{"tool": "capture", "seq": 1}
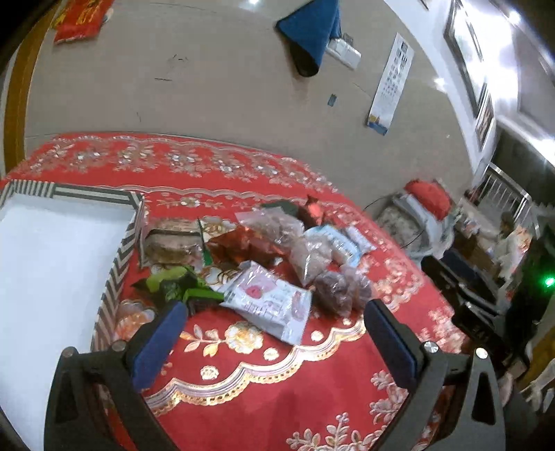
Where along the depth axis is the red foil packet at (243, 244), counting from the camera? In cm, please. 19.8 centimetres
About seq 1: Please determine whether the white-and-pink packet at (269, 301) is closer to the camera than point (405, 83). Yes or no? yes
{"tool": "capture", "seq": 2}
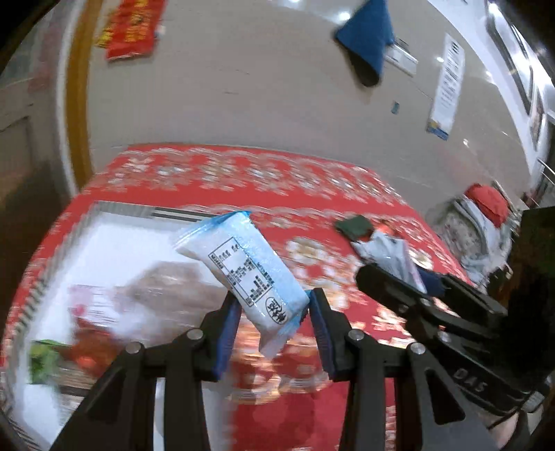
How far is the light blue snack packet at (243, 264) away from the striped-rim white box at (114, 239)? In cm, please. 23.0 centimetres
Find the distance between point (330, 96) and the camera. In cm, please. 53.2 centimetres
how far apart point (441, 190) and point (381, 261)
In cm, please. 119.7 centimetres
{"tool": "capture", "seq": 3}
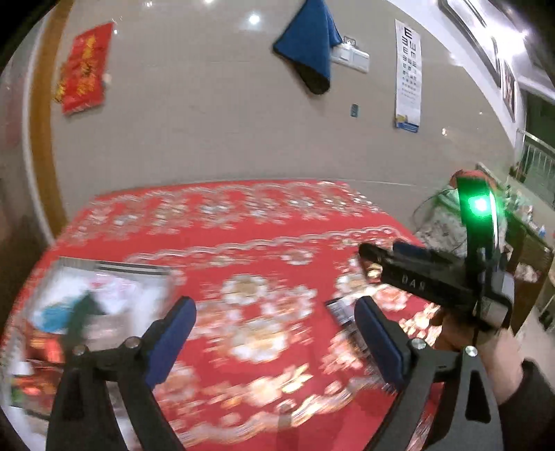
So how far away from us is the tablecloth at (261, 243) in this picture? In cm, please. 35.9 centimetres
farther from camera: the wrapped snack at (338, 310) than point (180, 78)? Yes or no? no
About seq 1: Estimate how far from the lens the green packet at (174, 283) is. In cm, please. 12.9 centimetres
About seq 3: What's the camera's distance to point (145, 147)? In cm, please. 48.4 centimetres
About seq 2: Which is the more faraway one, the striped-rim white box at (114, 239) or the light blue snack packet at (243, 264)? the striped-rim white box
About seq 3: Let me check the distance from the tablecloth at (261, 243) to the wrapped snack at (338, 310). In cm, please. 17.3 centimetres
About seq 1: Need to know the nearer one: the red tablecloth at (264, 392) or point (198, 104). the red tablecloth at (264, 392)
